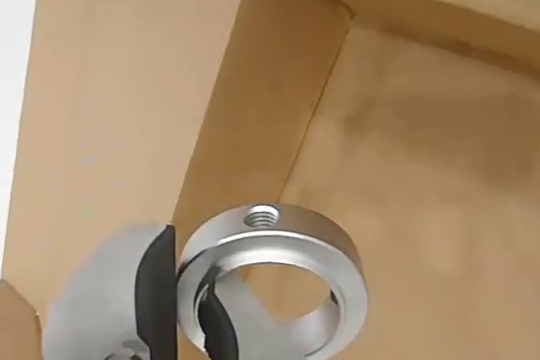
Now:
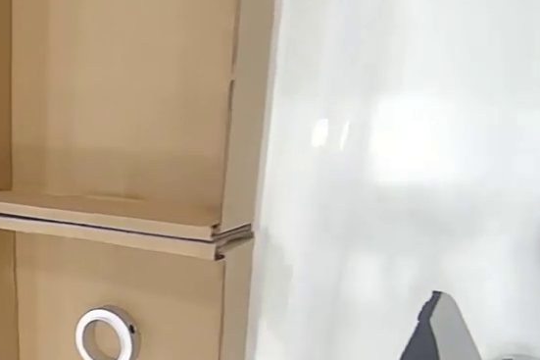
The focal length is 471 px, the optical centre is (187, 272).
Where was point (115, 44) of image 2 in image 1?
out of view
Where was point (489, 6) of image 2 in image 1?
out of view
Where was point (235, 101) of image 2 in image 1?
out of view
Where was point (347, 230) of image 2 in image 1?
out of view
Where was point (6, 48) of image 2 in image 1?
out of view
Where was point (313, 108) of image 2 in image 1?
out of view
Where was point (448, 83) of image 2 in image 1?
out of view
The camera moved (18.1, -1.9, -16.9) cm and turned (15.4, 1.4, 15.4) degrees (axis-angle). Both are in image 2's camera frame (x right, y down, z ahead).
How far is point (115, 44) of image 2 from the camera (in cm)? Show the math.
Match in image 1: out of view, so can't triangulate
Estimated depth ≈ 31.7 cm
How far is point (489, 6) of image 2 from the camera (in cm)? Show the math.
Match in image 1: out of view, so can't triangulate
Estimated depth ≈ 22.7 cm
